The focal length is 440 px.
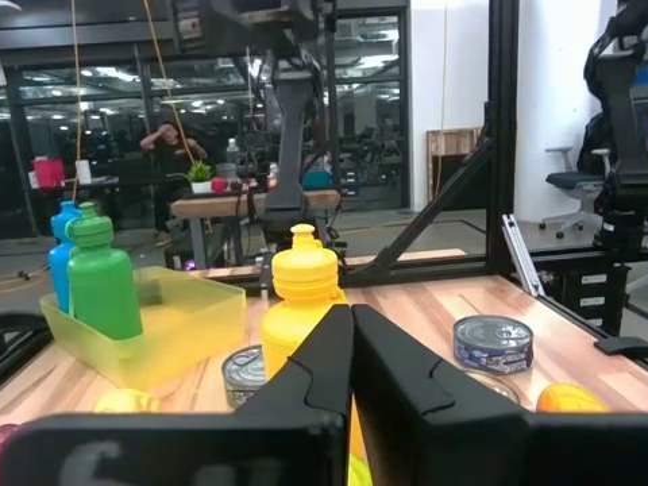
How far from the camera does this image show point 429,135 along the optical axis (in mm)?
4486

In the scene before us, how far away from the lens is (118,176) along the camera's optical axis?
4104 millimetres

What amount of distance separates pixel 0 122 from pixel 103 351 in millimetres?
4709

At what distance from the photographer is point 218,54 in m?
0.456

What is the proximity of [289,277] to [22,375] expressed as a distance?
447 millimetres

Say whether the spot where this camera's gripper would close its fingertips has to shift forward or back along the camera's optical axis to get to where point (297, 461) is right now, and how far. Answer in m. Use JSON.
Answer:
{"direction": "back", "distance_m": 0.074}

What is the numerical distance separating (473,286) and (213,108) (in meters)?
3.883

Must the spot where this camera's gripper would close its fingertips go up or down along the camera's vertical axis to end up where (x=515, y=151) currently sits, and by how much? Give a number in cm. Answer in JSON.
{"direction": "up", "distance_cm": 17.4}

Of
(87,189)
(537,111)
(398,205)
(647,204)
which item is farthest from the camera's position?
(398,205)

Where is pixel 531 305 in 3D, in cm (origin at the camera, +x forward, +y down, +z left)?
(64.6, 9.3, -30.5)

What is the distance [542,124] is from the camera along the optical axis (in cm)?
367.4

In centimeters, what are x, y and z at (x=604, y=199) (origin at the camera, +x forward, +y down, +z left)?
(80.1, -8.0, -51.1)

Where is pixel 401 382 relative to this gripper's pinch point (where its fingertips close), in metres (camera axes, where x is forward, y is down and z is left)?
(-0.043, 0.001, -0.004)

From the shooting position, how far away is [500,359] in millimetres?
470

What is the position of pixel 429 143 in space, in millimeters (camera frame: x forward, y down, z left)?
(4507, -1017, -1083)

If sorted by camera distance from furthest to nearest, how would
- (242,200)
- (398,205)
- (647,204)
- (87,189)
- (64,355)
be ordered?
(398,205), (87,189), (242,200), (647,204), (64,355)

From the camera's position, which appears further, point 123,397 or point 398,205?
point 398,205

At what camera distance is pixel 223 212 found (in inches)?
79.00

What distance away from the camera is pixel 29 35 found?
3792mm

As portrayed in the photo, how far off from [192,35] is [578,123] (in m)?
4.027

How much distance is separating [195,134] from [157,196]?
2.281 feet

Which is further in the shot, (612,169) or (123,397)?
(612,169)

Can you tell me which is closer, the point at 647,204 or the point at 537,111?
the point at 647,204

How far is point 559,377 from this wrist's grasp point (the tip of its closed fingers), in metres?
0.445

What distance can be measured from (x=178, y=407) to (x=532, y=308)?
0.500 metres

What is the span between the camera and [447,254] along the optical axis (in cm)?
86.9

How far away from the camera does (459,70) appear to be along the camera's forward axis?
434.2 cm
